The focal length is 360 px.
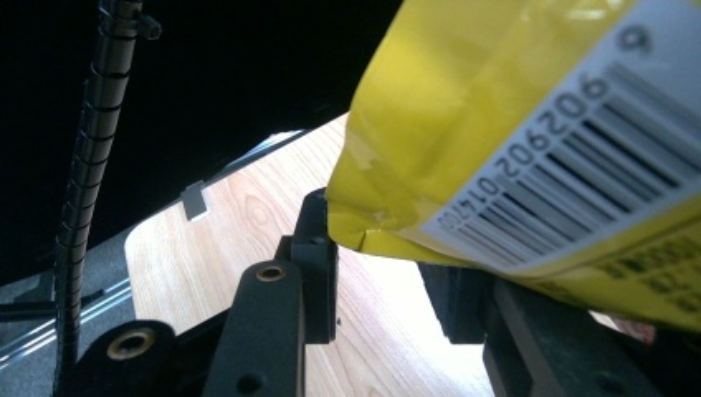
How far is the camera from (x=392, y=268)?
0.269m

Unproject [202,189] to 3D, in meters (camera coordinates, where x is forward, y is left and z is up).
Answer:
(0.378, 0.155, 0.009)

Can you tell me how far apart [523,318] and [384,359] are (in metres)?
0.184

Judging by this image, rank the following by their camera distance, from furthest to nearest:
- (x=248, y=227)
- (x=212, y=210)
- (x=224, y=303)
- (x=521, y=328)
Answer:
1. (x=212, y=210)
2. (x=248, y=227)
3. (x=224, y=303)
4. (x=521, y=328)

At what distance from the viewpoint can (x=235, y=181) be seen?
37.7 cm

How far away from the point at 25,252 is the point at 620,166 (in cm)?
144.9

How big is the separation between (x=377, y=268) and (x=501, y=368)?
0.200 m

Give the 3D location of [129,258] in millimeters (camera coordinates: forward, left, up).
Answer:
(333, 205, -57)

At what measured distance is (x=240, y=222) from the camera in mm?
335

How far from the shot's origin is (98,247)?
1.286 meters

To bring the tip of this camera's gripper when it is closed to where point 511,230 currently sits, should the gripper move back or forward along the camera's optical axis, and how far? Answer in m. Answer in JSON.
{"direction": "back", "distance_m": 0.059}

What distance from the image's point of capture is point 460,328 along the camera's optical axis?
0.082 metres

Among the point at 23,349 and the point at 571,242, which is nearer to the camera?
the point at 571,242

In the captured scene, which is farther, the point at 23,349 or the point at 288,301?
the point at 23,349

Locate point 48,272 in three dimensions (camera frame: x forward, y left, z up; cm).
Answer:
(119.4, 100.8, -24.8)

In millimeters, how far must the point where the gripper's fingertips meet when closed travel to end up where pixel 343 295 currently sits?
164

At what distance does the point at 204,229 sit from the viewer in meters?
0.339

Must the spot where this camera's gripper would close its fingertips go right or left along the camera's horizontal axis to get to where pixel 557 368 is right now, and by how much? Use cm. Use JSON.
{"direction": "right", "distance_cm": 2.1}

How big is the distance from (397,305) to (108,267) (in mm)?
1303

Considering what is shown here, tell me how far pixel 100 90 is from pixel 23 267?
1.396 m

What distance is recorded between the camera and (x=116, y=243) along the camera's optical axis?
1.281 meters

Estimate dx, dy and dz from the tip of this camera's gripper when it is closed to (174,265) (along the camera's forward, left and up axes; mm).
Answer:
(204, 163, -53)

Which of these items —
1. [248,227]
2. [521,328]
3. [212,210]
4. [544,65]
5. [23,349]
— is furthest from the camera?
[23,349]

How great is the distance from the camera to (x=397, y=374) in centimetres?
21.8

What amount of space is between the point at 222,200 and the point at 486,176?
0.344 metres

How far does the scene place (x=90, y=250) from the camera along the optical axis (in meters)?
1.284

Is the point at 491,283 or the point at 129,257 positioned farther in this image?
the point at 129,257
